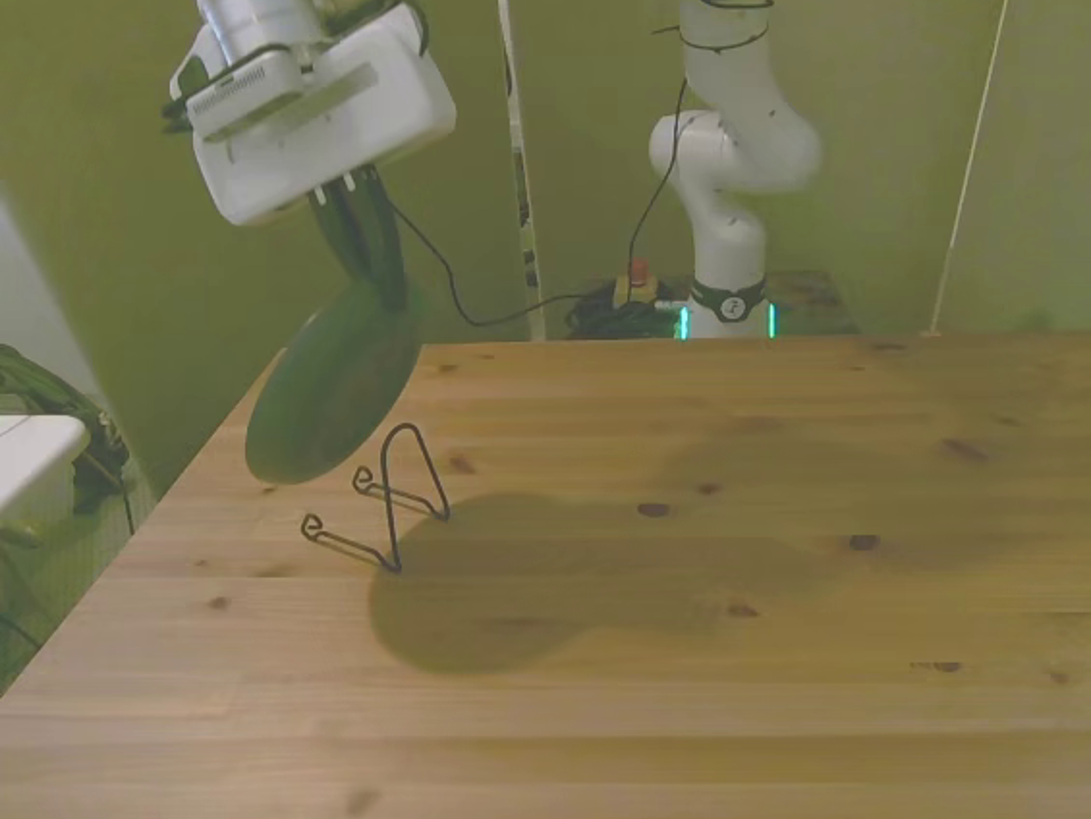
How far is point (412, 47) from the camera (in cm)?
48.6
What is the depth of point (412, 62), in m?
0.479
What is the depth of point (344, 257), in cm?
54.2
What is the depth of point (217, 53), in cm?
49.2
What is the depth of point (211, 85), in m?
0.508
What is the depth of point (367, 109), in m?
0.494
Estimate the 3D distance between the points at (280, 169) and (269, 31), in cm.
8.9
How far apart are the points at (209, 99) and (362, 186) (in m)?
0.121
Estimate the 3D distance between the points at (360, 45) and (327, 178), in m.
0.104
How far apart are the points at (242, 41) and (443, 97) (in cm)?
12.9
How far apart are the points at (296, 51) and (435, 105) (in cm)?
10.0
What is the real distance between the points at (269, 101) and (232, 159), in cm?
5.5
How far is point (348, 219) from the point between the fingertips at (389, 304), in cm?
6.6
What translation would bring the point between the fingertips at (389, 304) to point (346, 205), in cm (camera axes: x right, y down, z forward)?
-2.2, -6.6, -2.6
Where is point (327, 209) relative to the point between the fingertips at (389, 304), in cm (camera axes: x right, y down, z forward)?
-3.8, -6.5, -2.1
